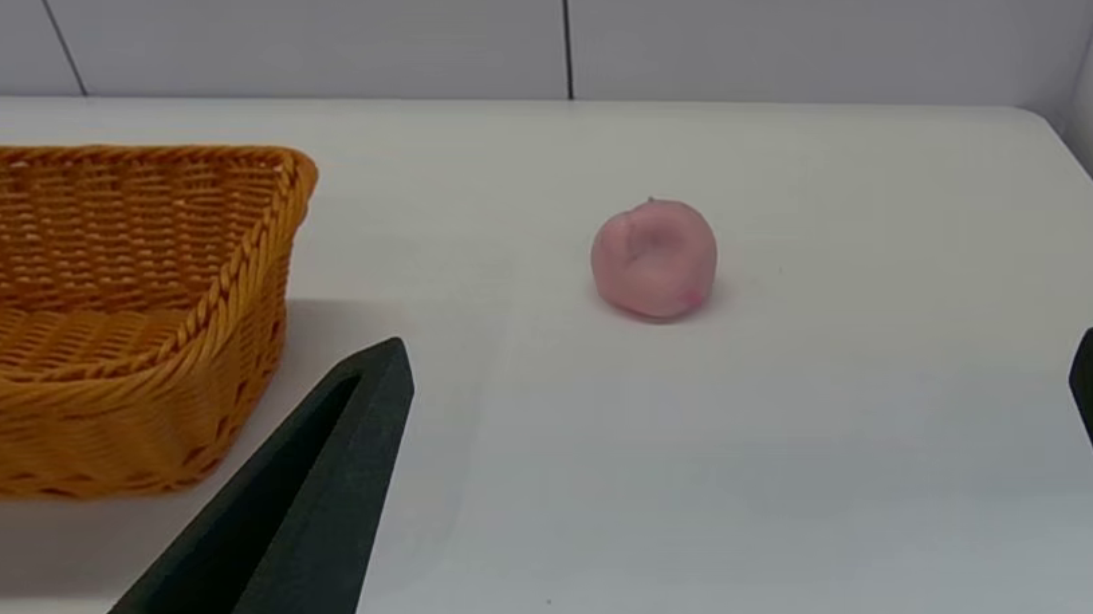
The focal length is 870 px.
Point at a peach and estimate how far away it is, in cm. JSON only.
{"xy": [655, 259], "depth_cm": 45.0}
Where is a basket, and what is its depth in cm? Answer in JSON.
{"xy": [28, 313], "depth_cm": 45.6}
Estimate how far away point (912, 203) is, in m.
0.565
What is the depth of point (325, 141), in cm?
63.9
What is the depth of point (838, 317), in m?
0.463
